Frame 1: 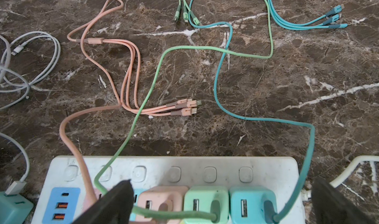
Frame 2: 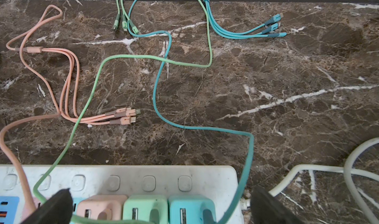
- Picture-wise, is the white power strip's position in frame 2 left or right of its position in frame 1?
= left
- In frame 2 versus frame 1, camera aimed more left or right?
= right
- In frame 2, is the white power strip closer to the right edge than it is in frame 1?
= no
